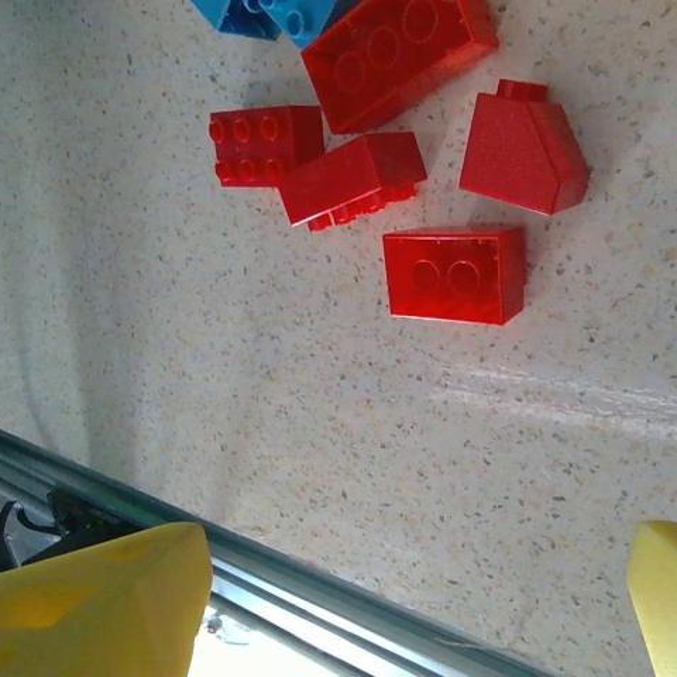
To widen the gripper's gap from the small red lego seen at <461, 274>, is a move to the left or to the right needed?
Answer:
Left.
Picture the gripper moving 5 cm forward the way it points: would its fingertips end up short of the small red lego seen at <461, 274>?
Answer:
Yes.
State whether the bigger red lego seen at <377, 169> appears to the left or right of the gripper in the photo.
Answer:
Left.
